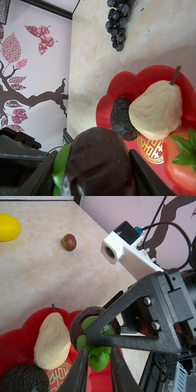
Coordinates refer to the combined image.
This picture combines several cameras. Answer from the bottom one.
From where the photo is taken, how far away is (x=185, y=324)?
0.330 ft

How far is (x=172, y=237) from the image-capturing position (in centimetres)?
47.5

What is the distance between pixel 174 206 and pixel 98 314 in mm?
548

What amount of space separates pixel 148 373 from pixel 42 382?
267mm

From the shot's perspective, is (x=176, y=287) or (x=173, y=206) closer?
(x=176, y=287)

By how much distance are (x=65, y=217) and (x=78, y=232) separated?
0.10 metres

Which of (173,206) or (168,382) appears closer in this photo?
(168,382)

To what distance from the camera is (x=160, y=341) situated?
0.10 m

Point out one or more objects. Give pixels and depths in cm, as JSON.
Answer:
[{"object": "dark avocado", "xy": [23, 378], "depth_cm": 16.6}, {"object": "cream pear", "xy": [53, 340], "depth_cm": 19.1}]

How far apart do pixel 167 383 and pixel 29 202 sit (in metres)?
0.77

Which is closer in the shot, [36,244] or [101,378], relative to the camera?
[101,378]

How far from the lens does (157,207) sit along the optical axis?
457mm

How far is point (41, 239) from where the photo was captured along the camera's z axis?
14.84 inches

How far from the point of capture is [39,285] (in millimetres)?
297

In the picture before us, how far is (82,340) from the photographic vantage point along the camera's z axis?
112 mm

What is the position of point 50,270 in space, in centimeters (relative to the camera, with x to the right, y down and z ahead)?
(-14.5, -6.9, 33.4)

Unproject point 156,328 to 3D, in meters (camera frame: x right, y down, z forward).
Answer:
(0.051, 0.028, 0.097)

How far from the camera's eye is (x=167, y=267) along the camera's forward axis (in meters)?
0.55
